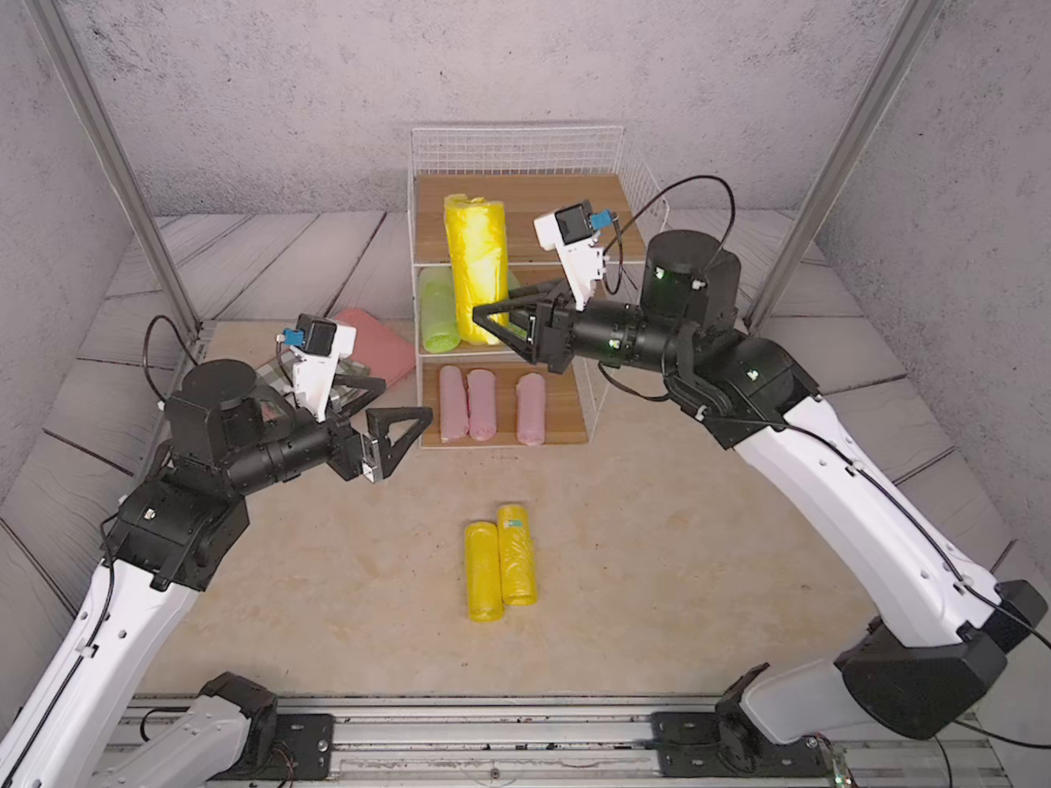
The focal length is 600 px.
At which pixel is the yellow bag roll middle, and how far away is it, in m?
(483, 569), 0.856 m
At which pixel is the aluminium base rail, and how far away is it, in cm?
(568, 748), 75.8 cm
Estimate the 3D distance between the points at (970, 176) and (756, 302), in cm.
48.0
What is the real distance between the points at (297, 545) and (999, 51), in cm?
113.5
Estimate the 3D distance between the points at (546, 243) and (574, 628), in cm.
58.4
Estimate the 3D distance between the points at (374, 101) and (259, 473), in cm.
65.9
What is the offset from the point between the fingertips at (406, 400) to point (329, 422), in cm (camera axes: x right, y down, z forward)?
-6.3, 1.4, -8.6
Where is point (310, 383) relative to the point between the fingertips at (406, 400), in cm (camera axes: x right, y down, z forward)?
-8.2, -2.0, -8.0
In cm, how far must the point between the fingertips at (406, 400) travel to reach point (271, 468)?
15.9
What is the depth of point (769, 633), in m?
0.840
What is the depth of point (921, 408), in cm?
84.9
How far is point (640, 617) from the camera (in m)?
0.858
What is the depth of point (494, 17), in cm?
84.7
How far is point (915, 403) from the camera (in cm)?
85.9
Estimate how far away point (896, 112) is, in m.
0.893
